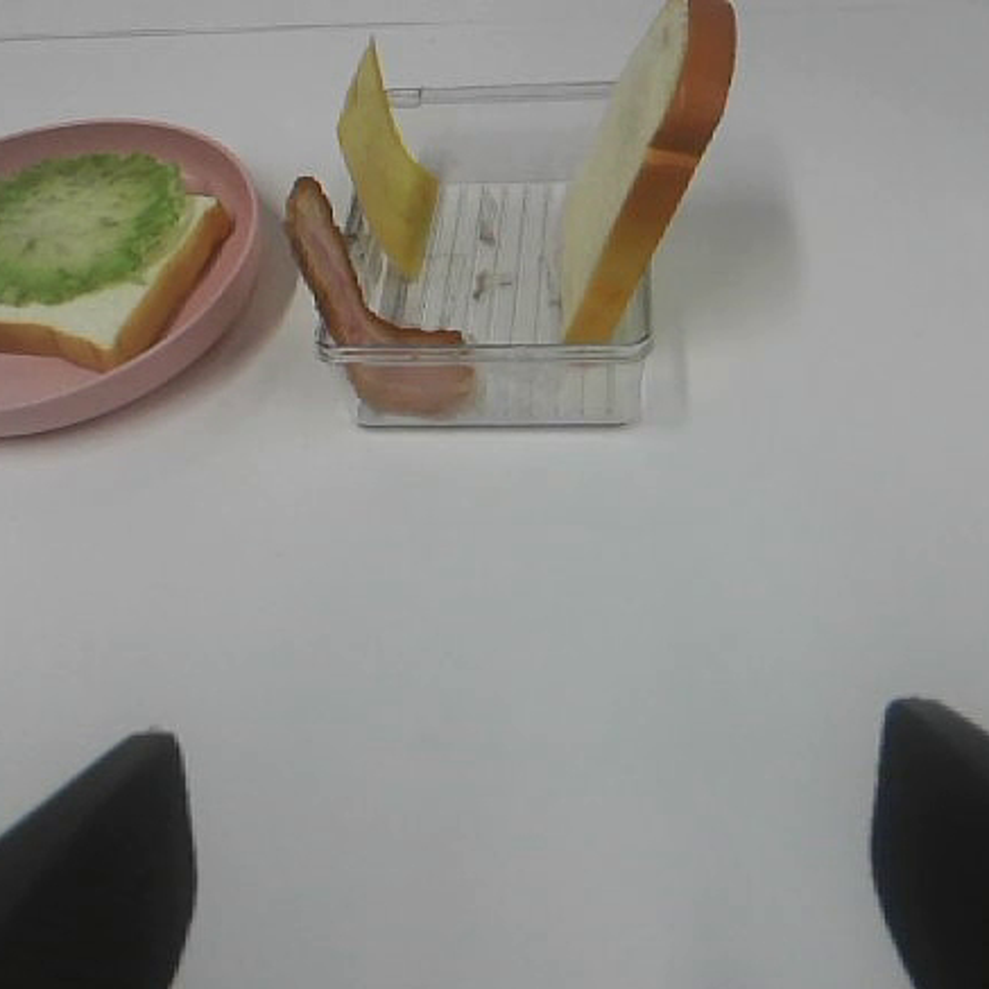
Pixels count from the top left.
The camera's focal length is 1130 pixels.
If your gaze crosses the photo side to side and lands on the bacon strip earlier than the crust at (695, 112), which edge is it heading toward, left or right? right
Does the crust fall inside the right half of the frame? yes
If this photo were flipped upside down, would the bacon strip appear below the crust? no
